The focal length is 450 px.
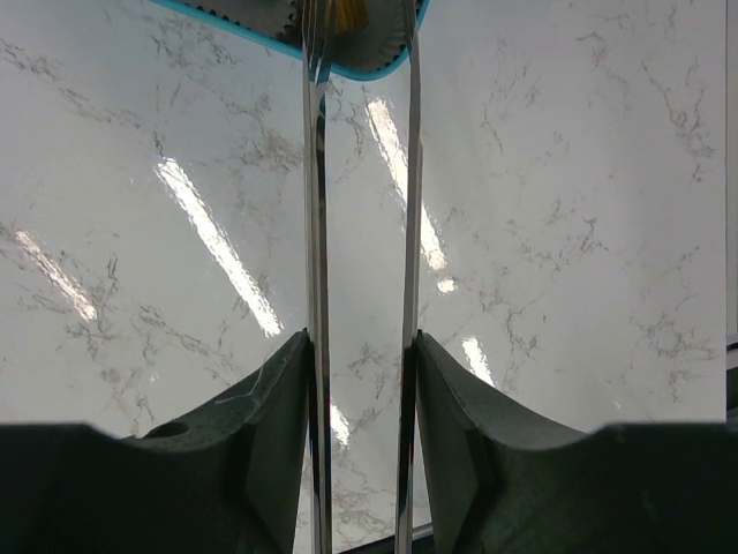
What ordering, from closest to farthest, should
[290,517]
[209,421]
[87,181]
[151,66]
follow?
[209,421] → [290,517] → [151,66] → [87,181]

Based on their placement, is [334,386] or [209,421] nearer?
[209,421]

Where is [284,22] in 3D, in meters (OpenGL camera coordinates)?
(-0.037, 0.113, -0.199)

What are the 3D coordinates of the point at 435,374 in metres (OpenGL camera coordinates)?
(0.016, -0.022, -0.104)

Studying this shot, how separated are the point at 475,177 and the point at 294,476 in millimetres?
213

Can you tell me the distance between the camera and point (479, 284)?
0.308 meters

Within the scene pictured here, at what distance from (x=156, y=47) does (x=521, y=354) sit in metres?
0.307

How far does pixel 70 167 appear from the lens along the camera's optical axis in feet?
0.815

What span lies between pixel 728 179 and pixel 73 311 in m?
0.434

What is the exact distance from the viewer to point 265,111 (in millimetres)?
244

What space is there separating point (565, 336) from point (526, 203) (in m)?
0.116

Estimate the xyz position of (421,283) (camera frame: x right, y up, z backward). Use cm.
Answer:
(3.7, -0.4, -30.4)

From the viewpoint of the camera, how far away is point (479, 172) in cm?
27.1

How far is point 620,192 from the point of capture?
0.285m

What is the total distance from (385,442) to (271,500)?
30.7cm

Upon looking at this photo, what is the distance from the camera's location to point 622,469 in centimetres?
3.3

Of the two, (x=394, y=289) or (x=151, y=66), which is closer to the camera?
(x=151, y=66)

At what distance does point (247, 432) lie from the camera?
0.071 m

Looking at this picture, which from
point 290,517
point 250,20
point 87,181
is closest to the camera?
point 290,517

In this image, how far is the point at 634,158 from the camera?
0.276 metres

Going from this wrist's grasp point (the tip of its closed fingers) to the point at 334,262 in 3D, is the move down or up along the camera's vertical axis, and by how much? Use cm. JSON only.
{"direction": "up", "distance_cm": 3.1}

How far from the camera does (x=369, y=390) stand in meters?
0.346

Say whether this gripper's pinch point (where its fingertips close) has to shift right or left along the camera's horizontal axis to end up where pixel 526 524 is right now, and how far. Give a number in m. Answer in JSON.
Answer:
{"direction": "right", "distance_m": 0.021}

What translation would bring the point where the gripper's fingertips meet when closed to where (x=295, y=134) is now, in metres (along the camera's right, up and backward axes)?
(-0.038, 0.101, -0.102)

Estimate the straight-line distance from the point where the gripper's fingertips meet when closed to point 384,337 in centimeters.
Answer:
17.6

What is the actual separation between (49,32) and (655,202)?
358mm
